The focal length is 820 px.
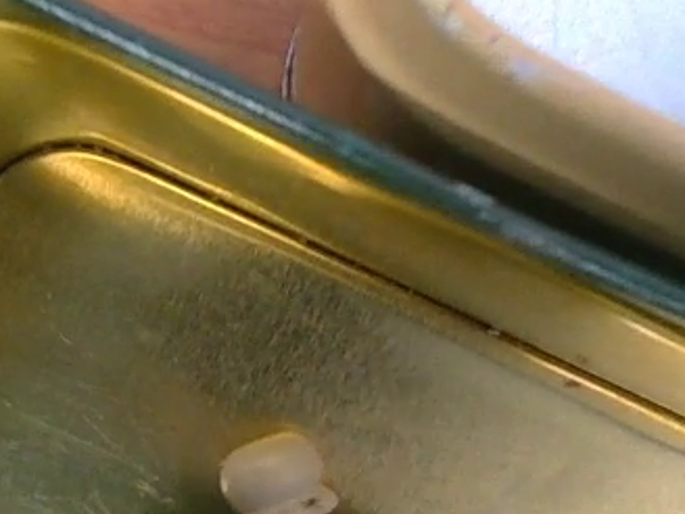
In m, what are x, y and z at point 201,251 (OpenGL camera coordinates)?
(-0.017, 0.001, -0.099)

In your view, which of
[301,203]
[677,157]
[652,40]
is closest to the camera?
[677,157]

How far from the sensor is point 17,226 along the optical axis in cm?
9.7

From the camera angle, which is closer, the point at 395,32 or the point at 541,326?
the point at 395,32

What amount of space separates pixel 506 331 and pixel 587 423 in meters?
0.016

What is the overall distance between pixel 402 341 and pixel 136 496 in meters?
0.038

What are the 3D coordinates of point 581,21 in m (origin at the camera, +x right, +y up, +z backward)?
(0.030, 0.029, -0.109)

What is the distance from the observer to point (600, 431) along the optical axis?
0.340ft

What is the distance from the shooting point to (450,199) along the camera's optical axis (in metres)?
0.052

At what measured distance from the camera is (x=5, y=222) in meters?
0.096

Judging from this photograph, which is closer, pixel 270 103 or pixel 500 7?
pixel 270 103

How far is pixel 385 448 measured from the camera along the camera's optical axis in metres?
0.100

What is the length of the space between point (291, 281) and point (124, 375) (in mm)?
23

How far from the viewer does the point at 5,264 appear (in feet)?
0.315

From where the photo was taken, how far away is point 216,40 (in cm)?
10.7

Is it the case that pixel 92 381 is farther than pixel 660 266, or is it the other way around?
pixel 92 381

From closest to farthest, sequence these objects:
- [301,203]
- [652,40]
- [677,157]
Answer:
1. [677,157]
2. [301,203]
3. [652,40]

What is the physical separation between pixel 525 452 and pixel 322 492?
26mm

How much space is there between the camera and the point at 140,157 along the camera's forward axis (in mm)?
98

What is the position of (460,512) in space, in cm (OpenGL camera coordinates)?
(1.5, -3.2, -10.0)

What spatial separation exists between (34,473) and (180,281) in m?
0.029

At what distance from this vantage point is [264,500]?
0.308 ft
